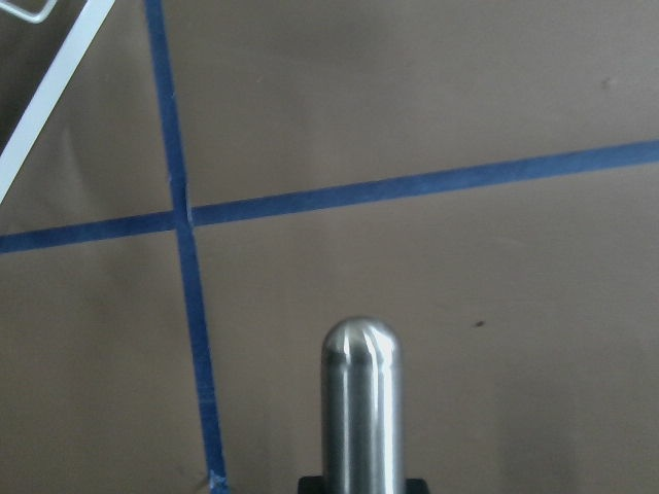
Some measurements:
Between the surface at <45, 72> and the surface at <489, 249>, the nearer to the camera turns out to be the surface at <489, 249>.
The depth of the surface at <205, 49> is 0.239 m.
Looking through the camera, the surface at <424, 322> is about 0.222 m away.
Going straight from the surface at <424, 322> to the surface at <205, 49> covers 0.172 m.
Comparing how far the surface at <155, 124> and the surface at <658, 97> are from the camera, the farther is the surface at <155, 124>.
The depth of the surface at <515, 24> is 0.215 m.
